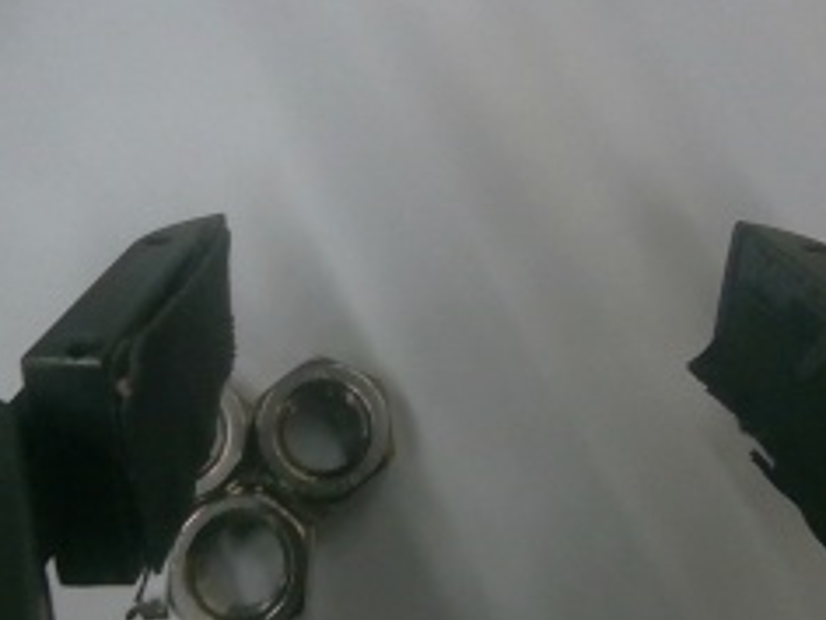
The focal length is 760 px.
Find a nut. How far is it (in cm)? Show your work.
Location: (323, 436)
Opposite edges: (272, 470), (381, 388)
Size in pixels = √((381 - 272)² + (470 - 388)²) = 136 px
Physical size ≈ 2.2 cm
Depth = focal length · physical size / size in pixels = 760 · 2.2 / 136 = 12.3 cm
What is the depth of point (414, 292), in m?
0.14
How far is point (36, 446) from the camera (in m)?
0.07
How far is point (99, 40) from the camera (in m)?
0.15
